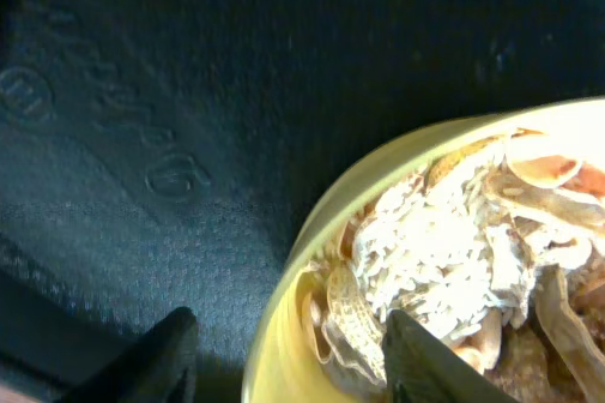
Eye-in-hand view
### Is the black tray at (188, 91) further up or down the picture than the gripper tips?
up

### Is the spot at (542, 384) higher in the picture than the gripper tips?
no

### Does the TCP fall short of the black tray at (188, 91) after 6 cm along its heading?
no

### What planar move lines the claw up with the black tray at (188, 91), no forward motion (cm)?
left 2.6 cm, then up 5.2 cm

